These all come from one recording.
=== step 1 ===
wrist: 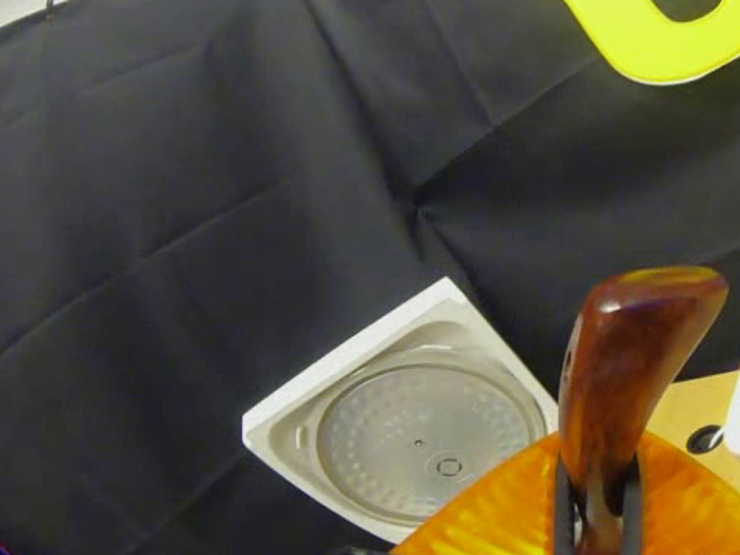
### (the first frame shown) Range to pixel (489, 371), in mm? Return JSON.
{"answer_mm": 401}

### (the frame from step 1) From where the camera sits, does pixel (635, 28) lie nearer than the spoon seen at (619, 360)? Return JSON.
{"answer": false}

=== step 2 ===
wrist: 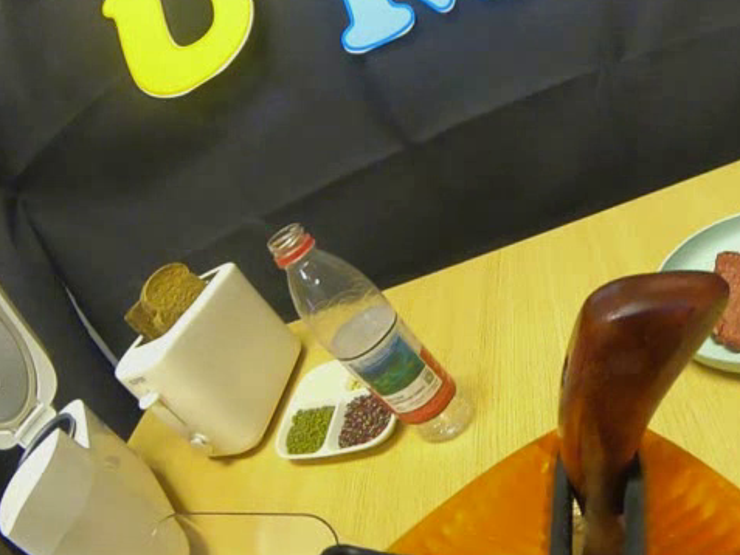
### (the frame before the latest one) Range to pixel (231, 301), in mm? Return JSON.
{"answer_mm": 986}

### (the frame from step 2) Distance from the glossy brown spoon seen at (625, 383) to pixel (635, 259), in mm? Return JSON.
{"answer_mm": 429}

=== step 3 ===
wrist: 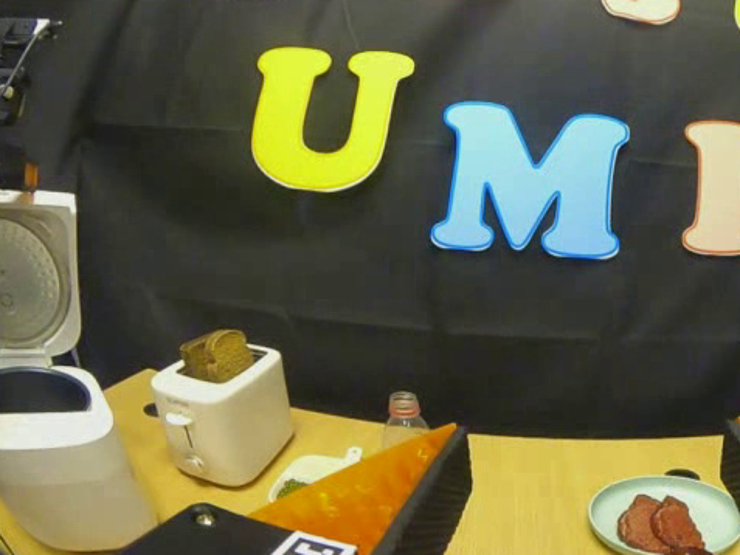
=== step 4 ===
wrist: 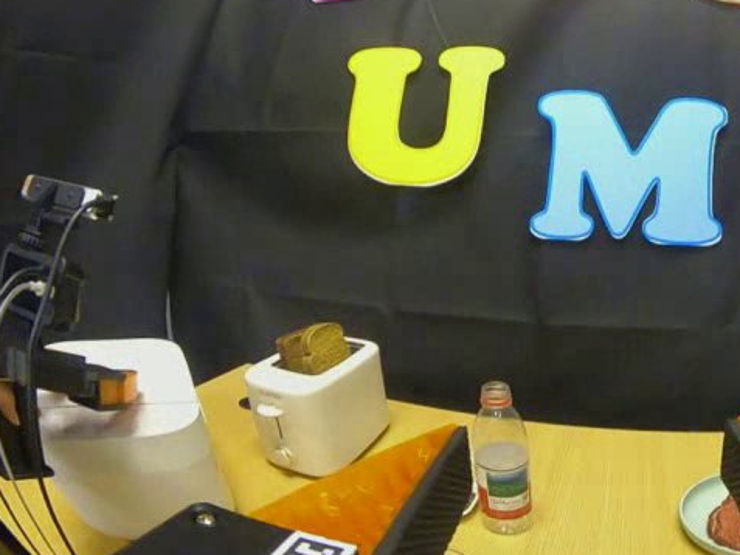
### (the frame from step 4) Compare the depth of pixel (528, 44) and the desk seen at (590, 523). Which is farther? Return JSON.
{"answer": "pixel (528, 44)"}

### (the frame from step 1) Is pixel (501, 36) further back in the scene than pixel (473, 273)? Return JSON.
{"answer": false}

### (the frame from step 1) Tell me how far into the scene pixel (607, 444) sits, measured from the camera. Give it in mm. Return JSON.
{"answer_mm": 93}

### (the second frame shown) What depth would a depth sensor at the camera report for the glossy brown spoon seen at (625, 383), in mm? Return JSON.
{"answer_mm": 83}

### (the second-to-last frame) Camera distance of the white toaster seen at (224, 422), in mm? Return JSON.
{"answer_mm": 632}

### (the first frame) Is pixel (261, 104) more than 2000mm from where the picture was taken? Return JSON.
{"answer": false}

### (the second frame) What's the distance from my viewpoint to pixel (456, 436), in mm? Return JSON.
{"answer_mm": 402}

